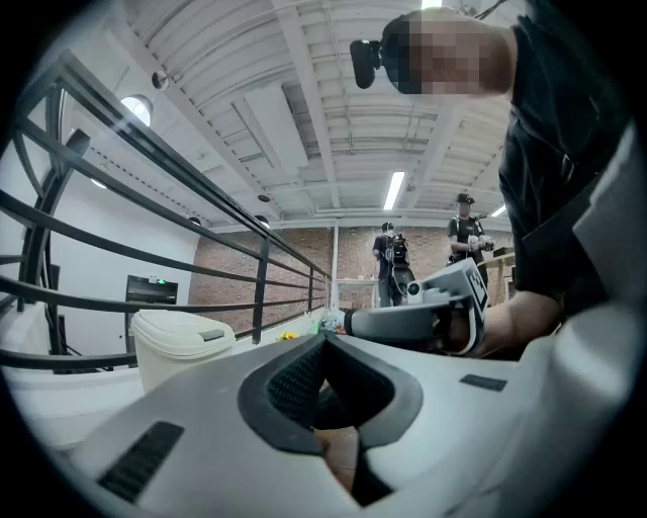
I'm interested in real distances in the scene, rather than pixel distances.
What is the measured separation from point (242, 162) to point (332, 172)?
85.17 inches

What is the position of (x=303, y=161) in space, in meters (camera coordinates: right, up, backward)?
(-0.377, 1.908, -2.721)

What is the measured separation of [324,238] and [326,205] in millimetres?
990

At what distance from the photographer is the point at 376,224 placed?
4343mm

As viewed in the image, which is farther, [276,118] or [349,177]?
[349,177]

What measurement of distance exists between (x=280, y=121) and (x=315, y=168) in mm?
1415

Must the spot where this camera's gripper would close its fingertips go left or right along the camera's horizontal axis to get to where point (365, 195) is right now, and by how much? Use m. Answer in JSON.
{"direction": "right", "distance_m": 1.133}

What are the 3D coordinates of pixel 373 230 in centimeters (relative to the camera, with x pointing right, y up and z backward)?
(153.6, 83.8, -447.1)

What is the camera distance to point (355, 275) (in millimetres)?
4204

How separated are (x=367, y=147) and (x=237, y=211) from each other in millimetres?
2837

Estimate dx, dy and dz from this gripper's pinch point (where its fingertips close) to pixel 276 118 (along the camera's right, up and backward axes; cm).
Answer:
(-73.1, 222.4, -173.5)

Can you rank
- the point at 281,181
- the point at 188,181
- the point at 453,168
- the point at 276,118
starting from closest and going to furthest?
the point at 188,181
the point at 276,118
the point at 453,168
the point at 281,181

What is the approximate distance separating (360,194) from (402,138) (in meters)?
1.80

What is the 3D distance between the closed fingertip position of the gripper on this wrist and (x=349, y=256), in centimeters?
433.0

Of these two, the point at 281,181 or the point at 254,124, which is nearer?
the point at 254,124

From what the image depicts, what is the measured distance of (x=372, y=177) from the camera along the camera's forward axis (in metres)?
3.25

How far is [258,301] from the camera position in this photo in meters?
1.12

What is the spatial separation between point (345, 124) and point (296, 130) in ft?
2.77

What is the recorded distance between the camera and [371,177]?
325.3cm

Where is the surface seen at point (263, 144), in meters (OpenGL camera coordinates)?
(-1.137, 2.174, -2.422)

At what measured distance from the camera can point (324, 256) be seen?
4518mm

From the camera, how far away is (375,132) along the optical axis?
2192 millimetres

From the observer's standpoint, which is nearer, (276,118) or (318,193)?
(276,118)

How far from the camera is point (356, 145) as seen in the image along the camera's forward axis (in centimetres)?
251.1

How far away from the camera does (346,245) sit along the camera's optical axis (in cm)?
447.6

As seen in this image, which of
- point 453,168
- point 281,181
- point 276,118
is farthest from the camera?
point 281,181
